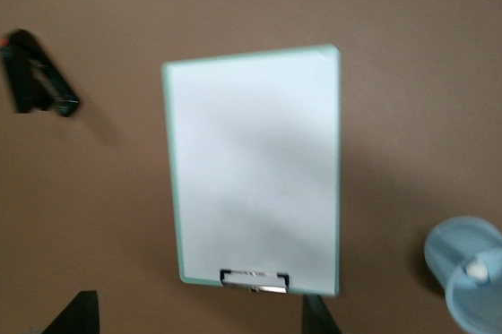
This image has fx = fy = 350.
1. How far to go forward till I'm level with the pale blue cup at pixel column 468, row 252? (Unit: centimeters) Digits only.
14.9
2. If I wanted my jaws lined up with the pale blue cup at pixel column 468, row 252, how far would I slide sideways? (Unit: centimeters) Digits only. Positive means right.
23.6
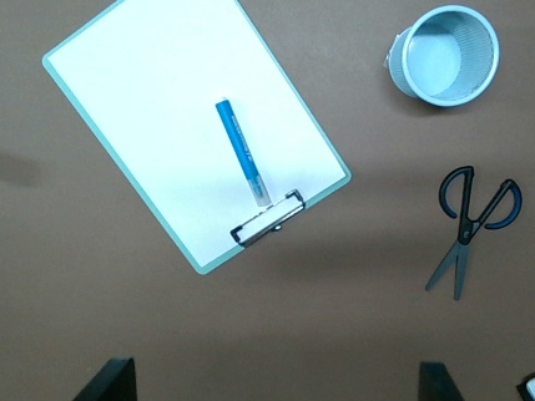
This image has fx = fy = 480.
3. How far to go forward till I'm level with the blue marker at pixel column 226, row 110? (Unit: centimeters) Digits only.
39.0
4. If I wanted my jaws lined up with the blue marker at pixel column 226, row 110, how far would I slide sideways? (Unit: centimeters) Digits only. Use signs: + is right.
-8.3
